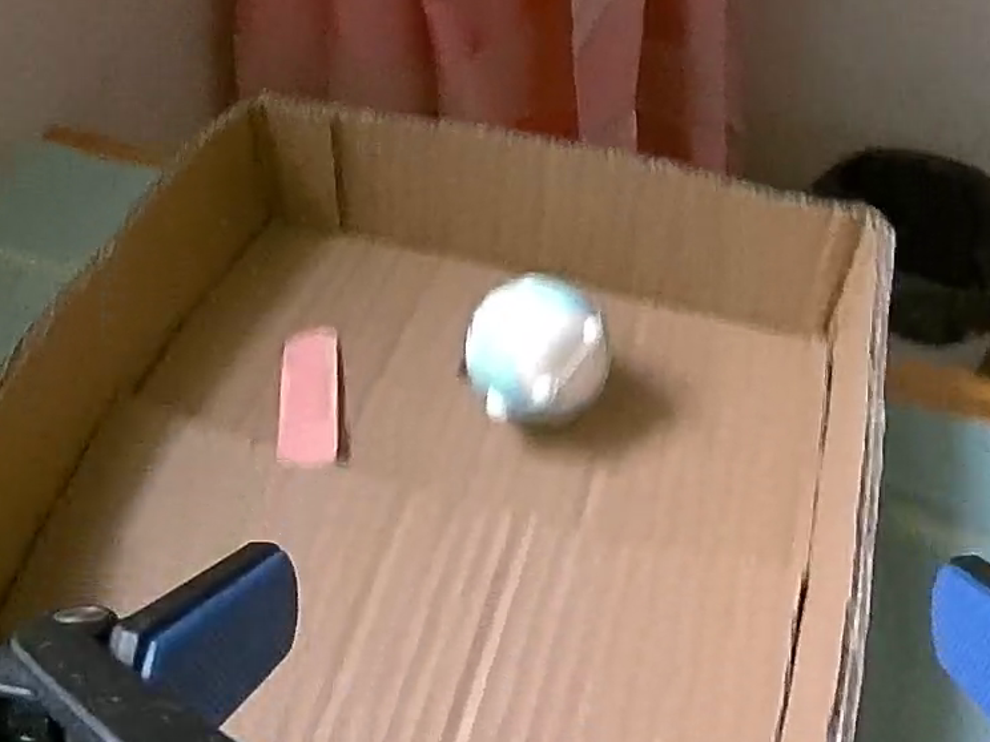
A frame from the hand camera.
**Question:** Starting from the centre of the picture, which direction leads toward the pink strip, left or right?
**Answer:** left

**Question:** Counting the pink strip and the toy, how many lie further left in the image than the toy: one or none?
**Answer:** one

